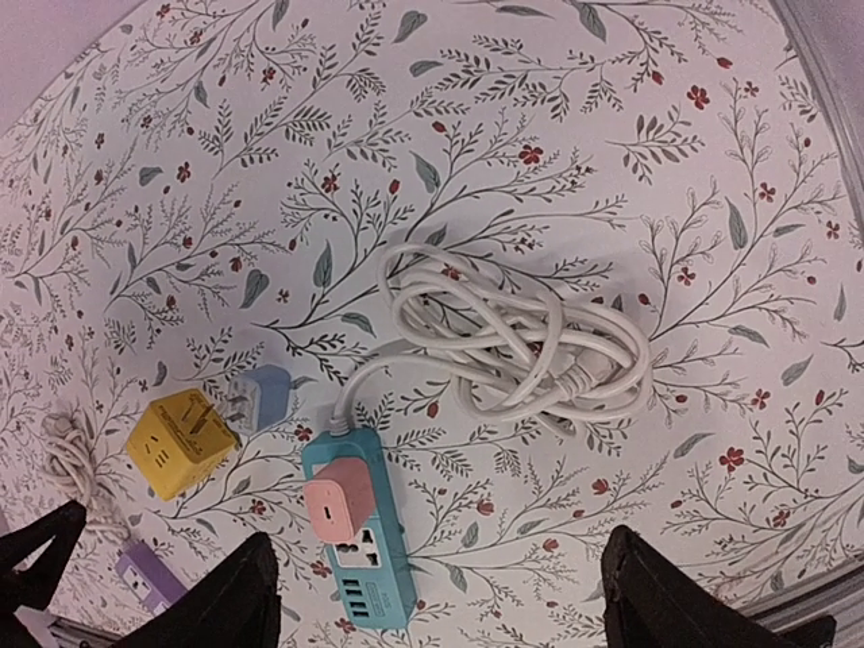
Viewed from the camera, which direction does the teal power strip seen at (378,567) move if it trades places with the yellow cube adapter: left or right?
left

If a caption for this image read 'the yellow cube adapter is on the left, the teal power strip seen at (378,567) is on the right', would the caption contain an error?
no

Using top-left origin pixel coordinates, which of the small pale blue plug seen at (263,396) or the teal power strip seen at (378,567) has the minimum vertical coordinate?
the small pale blue plug

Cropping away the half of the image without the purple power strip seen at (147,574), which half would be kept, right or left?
left

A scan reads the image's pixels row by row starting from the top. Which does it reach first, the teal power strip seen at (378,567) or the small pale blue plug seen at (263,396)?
the small pale blue plug

